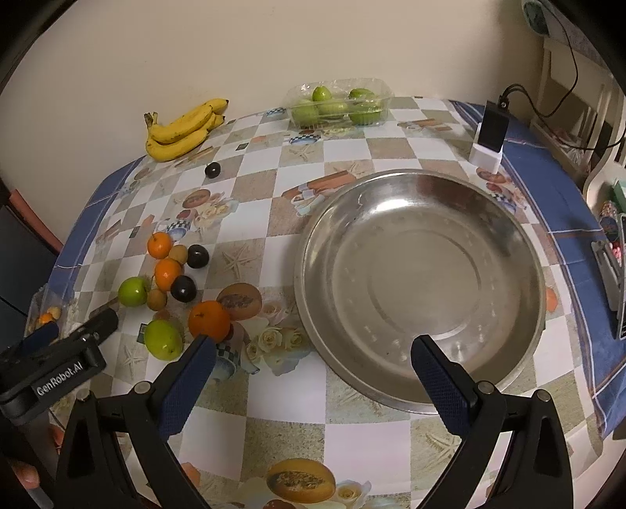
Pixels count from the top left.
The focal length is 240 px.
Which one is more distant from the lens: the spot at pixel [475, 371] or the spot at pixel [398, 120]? The spot at pixel [398, 120] is further away.
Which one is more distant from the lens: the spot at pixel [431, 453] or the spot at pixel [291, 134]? The spot at pixel [291, 134] is further away.
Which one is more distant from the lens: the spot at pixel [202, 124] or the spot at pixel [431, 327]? The spot at pixel [202, 124] is further away.
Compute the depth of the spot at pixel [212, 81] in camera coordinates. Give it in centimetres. Approximately 38.3 centimeters.
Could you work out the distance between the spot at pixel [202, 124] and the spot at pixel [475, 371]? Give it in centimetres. It's about 60.6 centimeters.
